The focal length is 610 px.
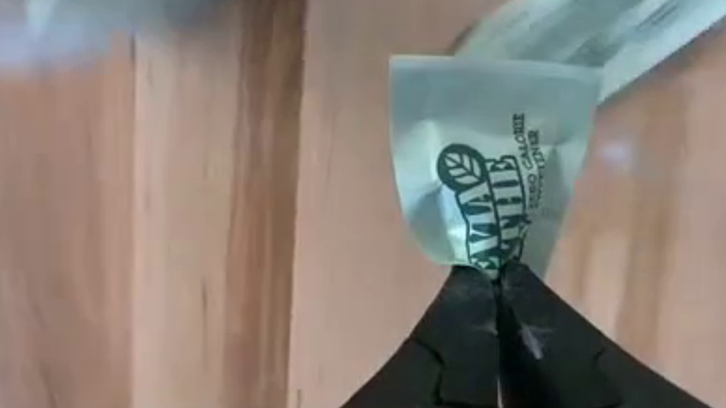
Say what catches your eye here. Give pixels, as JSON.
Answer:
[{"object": "pale green wrapper", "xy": [496, 176]}]

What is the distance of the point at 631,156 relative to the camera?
147 mm

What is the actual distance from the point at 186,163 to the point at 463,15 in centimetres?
8.1

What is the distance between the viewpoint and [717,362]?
0.496ft

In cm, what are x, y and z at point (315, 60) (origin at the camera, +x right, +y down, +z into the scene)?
(-1.1, -3.6, 15.5)

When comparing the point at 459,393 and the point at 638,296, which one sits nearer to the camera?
the point at 459,393

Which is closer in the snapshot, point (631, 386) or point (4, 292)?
point (631, 386)

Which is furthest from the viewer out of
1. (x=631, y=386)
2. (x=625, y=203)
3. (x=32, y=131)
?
(x=32, y=131)

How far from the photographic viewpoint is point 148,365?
0.576ft

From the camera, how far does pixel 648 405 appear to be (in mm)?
58

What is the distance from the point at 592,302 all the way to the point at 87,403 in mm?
142

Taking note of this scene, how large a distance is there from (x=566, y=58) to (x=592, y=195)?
35 mm

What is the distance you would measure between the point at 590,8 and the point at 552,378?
0.342 feet

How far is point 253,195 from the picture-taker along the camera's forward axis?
0.535 feet

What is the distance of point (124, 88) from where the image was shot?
0.537ft

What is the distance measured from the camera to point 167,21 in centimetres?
15.9

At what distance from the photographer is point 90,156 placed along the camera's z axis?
0.17 m

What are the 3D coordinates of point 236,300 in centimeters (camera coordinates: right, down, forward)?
(-3.3, 2.6, 16.9)
